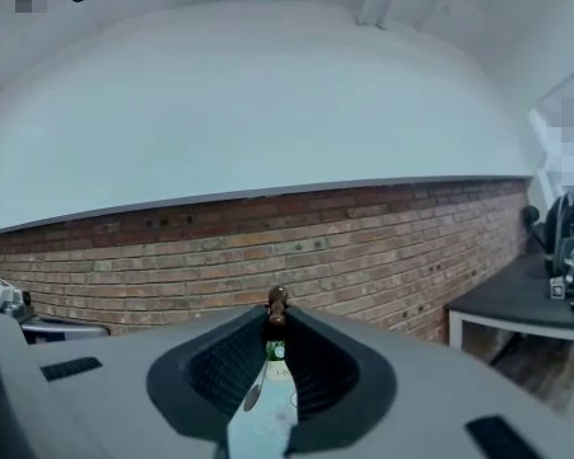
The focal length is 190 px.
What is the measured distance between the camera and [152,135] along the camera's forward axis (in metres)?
0.641

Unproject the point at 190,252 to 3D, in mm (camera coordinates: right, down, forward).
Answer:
(-397, 99, 735)

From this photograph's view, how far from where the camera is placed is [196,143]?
2.178 feet

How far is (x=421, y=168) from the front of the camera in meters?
0.794

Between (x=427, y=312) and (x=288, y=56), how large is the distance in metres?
1.524

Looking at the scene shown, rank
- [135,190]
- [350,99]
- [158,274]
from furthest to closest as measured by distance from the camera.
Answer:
[350,99]
[158,274]
[135,190]

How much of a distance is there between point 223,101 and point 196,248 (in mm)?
652

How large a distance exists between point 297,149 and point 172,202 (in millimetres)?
532

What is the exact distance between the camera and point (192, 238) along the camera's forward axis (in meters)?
0.745

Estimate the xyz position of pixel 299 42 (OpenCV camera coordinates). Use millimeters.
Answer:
(93, -1091, 836)

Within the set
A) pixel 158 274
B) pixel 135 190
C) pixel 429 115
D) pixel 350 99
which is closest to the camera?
pixel 135 190

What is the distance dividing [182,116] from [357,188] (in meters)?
0.858

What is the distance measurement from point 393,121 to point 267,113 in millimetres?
630

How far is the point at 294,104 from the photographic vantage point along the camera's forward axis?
0.750 meters

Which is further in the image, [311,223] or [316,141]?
[311,223]

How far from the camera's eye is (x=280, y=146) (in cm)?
70.8

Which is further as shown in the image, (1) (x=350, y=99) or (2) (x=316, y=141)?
(1) (x=350, y=99)

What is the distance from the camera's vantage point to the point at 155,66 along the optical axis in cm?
68.9

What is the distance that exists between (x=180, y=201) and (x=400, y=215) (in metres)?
1.005

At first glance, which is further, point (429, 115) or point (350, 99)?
point (429, 115)

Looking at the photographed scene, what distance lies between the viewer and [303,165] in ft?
2.325

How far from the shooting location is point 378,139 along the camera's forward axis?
30.77 inches

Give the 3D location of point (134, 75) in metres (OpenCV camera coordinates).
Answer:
(-0.818, -0.825, 0.665)
